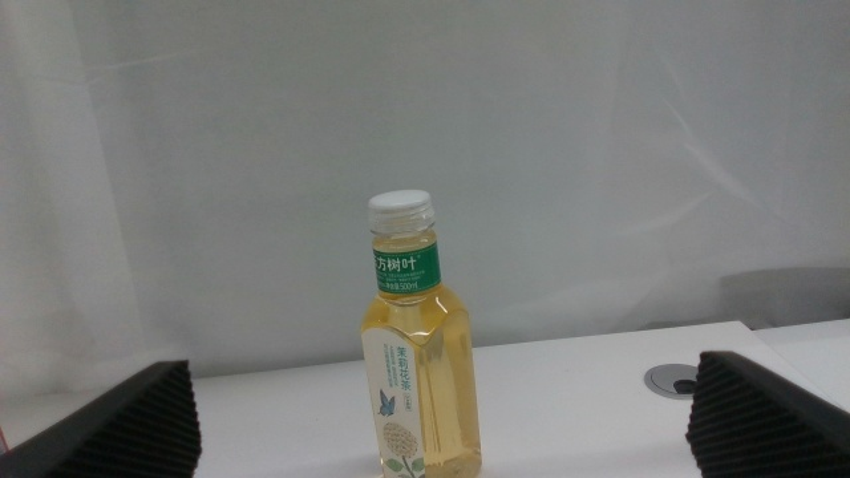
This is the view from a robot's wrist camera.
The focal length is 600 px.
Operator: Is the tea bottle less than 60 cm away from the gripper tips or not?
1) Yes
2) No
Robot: 1
